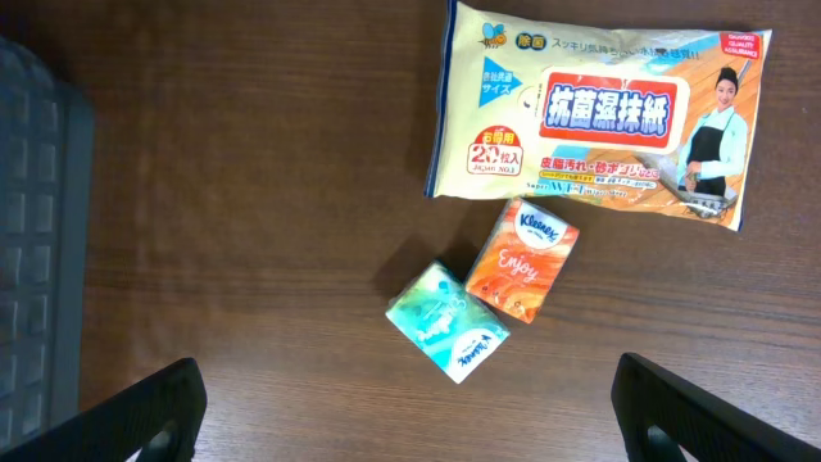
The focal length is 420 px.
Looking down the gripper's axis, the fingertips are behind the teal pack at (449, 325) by 6 inches.
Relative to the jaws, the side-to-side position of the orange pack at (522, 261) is 3 inches to the right.
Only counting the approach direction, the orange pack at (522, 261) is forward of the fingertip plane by 7 inches.
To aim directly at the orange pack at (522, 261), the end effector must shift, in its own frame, down.
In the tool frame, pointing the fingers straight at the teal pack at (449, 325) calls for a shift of 1 inch to the right and 5 inches down.
